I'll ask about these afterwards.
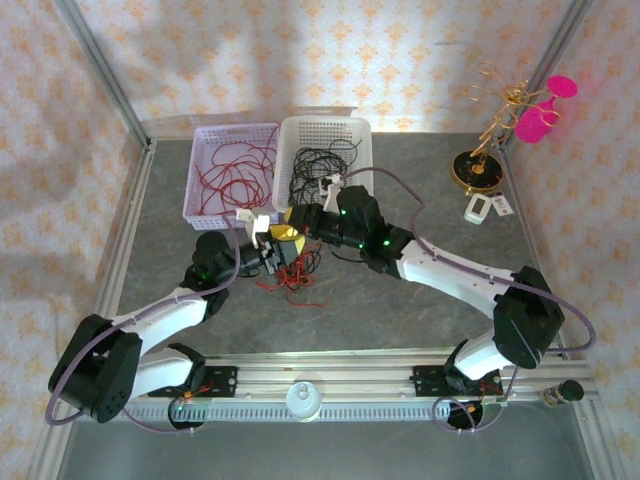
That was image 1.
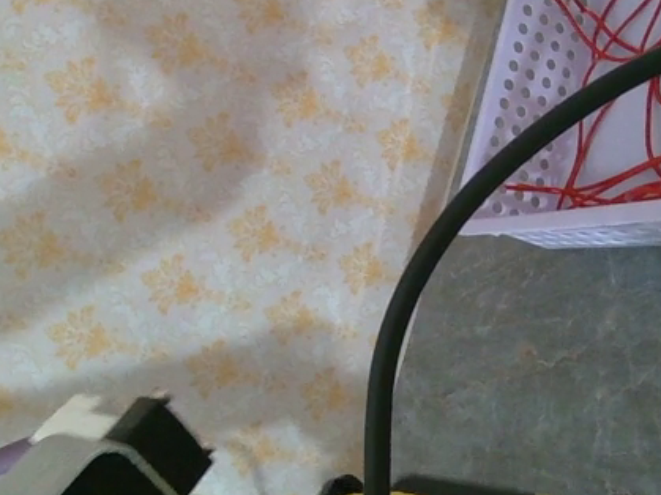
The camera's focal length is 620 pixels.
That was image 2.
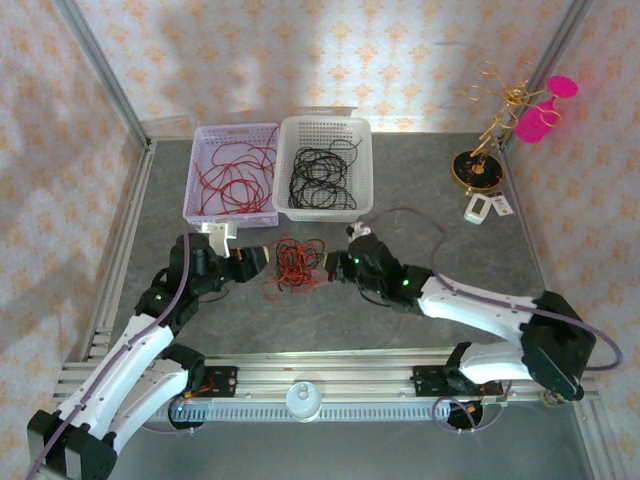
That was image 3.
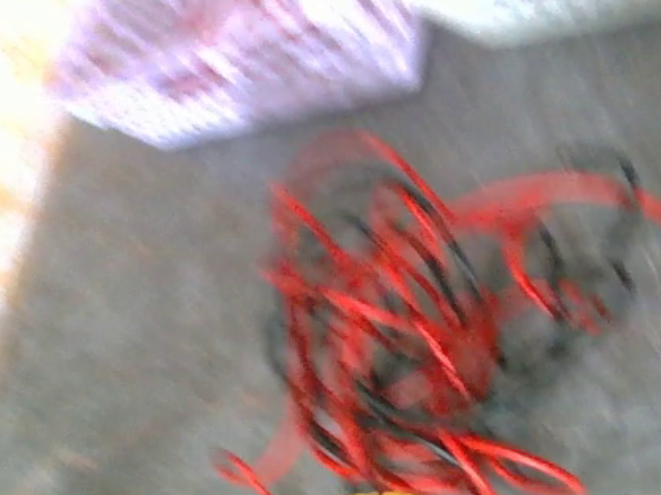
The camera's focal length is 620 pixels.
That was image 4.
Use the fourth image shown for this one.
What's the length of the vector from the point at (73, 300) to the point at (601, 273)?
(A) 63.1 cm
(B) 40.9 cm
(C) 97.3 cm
(B)
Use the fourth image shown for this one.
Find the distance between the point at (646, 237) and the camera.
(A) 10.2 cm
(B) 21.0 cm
(B)
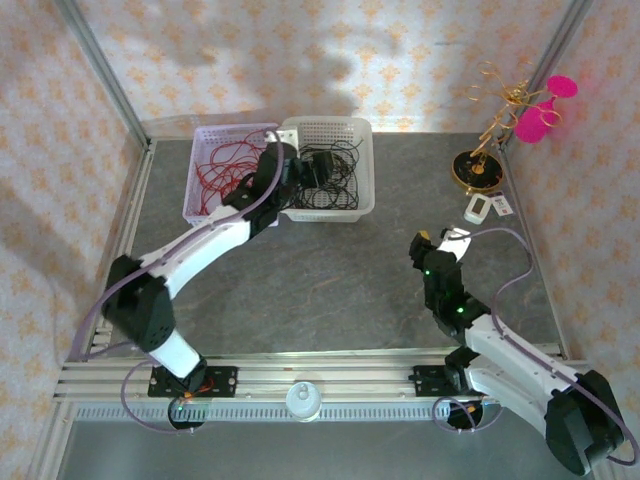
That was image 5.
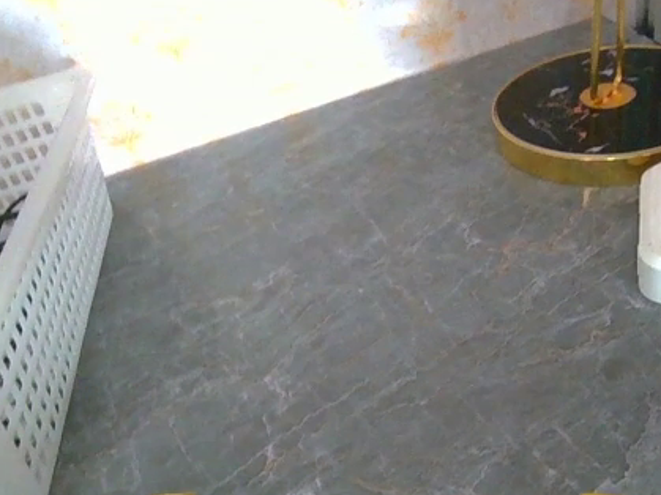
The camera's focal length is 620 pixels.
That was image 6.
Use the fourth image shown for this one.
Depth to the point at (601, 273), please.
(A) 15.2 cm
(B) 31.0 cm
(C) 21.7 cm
(C)
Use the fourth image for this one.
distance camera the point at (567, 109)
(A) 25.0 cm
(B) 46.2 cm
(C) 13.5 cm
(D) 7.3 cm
(A)
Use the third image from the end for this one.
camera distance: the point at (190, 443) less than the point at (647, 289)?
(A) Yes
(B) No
(B)
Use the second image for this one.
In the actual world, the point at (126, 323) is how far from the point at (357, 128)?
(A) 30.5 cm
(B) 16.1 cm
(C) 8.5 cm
(A)
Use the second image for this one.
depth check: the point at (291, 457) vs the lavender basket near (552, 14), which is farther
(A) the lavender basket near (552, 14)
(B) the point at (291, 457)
(B)
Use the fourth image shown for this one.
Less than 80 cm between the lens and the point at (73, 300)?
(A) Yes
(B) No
(A)
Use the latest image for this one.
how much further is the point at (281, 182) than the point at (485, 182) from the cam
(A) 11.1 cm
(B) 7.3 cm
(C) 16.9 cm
(B)
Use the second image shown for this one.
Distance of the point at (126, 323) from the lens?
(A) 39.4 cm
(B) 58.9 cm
(B)
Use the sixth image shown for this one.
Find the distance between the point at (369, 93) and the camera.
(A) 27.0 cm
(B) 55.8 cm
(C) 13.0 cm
(B)
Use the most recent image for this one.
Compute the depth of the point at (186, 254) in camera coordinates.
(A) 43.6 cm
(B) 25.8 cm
(A)
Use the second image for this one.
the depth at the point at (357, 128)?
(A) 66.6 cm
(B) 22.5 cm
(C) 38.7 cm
(A)
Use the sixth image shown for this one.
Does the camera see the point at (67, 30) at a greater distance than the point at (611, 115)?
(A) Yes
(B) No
(A)
